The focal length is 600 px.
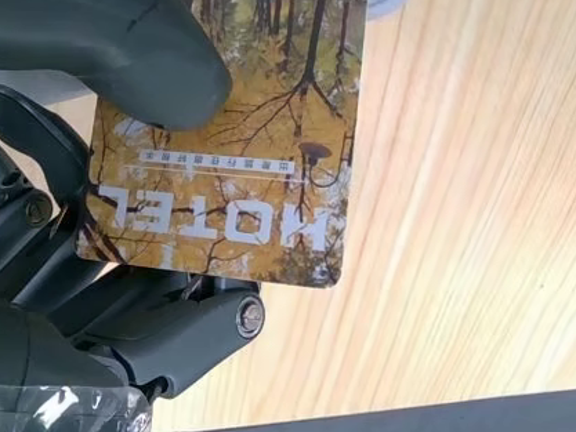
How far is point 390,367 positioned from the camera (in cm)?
30.4

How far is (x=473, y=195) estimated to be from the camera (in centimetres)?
24.8

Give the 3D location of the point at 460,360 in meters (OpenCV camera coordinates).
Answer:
(0.085, 0.072, 0.315)

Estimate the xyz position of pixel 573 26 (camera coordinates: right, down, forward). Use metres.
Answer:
(0.096, -0.064, 0.211)

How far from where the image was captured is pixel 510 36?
207 millimetres

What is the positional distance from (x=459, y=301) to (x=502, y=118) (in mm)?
95

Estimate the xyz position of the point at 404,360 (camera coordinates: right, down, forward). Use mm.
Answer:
(55, 71, 304)

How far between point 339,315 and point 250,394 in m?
0.061

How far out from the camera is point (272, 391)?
29.2 centimetres

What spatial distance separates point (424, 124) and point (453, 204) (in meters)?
0.043

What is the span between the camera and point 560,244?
0.918 ft

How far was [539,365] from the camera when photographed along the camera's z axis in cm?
33.6

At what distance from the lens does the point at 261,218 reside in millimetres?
132

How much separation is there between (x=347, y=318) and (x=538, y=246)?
0.089 metres

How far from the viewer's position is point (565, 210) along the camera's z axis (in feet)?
0.877

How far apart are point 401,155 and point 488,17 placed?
0.180 ft

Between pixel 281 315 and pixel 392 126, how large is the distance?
0.095 m

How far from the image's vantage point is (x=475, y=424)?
6.540ft
